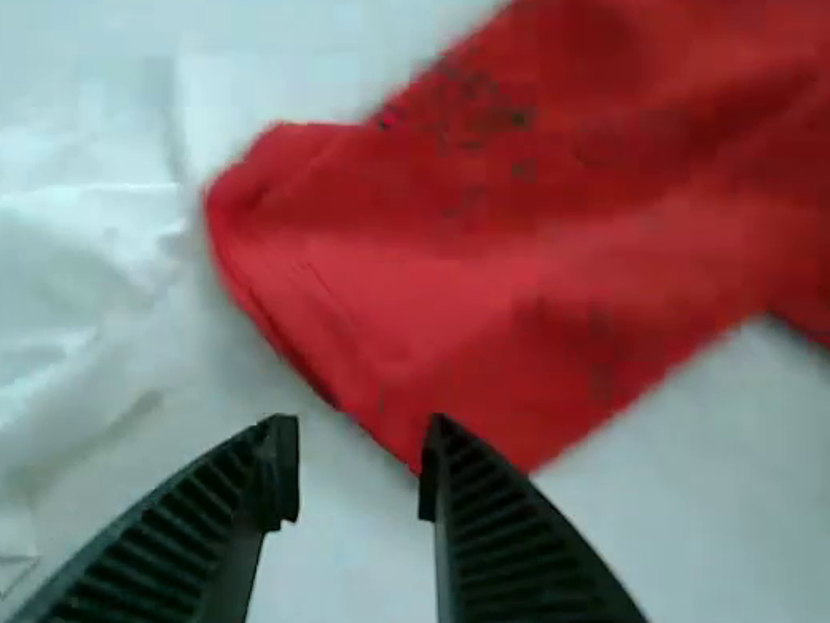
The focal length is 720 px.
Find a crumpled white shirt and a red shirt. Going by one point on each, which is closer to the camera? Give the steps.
Crumpled white shirt: at (32, 306), depth ≈ 23.3 cm
Red shirt: at (540, 241), depth ≈ 21.1 cm
Compare the depths: 21.1 < 23.3
Answer: red shirt
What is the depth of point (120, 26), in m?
0.269
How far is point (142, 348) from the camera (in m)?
0.234
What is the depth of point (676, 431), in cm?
19.5
